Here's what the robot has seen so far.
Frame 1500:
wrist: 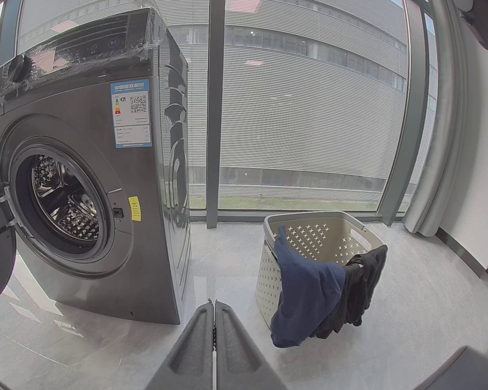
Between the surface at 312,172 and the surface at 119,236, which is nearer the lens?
The surface at 119,236
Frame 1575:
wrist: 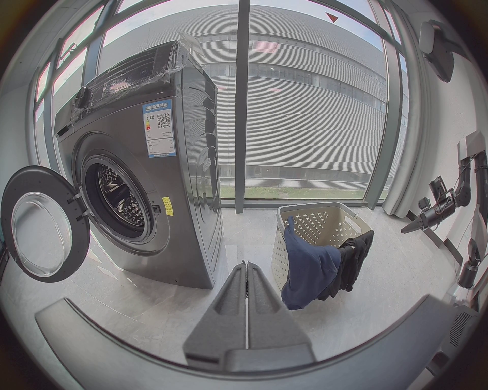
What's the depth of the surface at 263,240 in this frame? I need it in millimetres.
829 mm
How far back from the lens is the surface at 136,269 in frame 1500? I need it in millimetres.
379 mm
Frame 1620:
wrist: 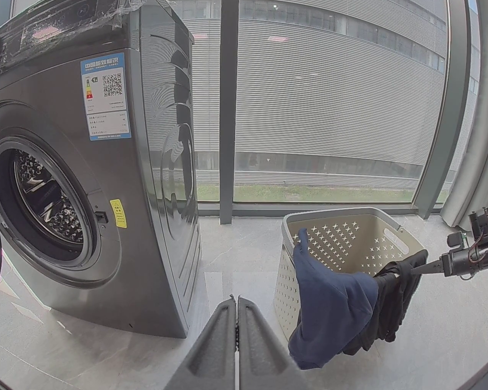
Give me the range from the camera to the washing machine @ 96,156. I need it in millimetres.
238 mm
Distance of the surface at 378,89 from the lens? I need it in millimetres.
934 mm
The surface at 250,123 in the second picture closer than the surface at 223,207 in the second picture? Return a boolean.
True
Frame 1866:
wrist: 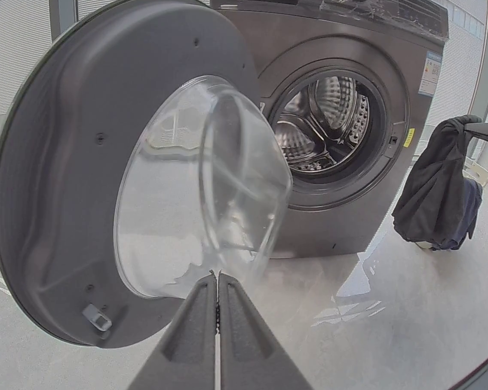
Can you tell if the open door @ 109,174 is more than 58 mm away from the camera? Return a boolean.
True
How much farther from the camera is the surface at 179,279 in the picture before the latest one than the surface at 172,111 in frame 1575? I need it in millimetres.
250 mm
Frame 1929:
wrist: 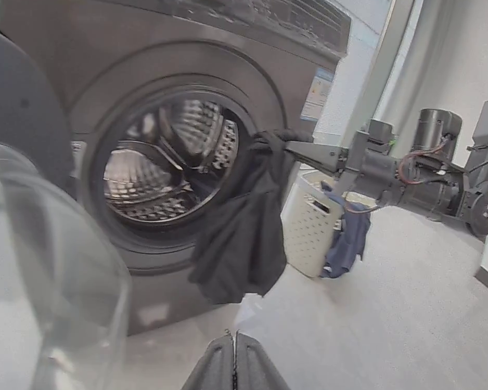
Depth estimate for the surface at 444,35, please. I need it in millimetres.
1750 mm
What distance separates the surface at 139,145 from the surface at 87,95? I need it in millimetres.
369 mm
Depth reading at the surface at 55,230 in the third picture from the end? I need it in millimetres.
416 mm
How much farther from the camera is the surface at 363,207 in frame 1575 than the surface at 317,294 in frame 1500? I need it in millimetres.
788 mm
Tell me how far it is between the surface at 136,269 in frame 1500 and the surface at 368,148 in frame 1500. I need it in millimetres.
1577 mm
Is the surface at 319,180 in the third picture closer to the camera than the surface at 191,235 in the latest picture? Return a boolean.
False
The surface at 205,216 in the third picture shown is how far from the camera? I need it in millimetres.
1142 mm
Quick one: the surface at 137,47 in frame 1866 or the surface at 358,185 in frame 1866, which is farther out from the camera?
The surface at 358,185 in frame 1866
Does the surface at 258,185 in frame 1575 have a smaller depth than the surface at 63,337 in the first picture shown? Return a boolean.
False
